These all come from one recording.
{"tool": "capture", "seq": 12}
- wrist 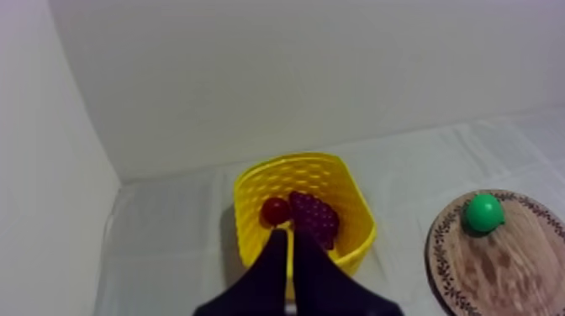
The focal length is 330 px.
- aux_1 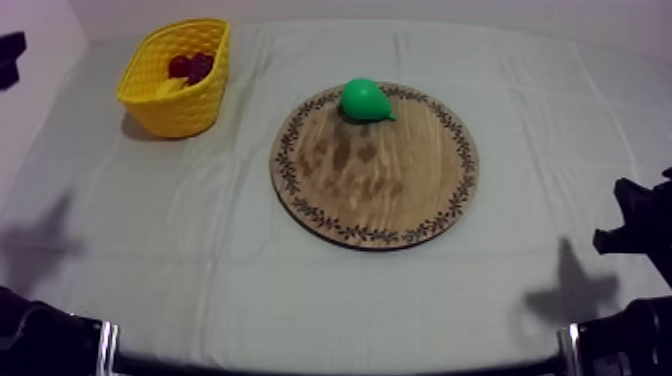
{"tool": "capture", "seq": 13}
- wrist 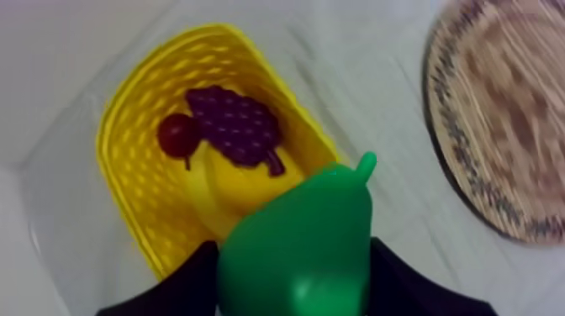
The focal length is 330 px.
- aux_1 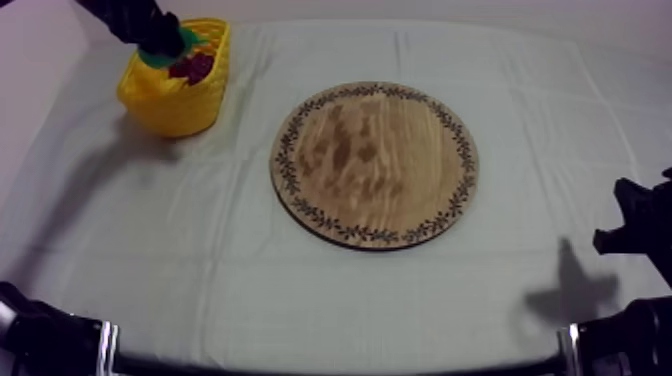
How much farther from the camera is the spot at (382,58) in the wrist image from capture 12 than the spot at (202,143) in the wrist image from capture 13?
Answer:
10.8 in
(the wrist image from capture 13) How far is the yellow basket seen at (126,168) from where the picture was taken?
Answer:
12.7 in
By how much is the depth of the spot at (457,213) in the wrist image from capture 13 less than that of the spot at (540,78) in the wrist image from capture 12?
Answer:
15.3 in
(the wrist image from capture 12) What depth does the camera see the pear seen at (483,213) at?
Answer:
18.7 in
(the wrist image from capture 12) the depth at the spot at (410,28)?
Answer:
24.4 in
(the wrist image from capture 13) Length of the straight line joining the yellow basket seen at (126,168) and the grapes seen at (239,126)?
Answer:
5.2 in
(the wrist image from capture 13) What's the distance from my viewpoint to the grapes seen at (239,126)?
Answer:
13.0 in
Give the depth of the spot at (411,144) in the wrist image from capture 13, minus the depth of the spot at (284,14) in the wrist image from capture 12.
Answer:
-9.8 in
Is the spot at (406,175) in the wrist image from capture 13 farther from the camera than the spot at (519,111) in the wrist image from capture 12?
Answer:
No
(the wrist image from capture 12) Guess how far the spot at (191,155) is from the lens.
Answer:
28.9 in
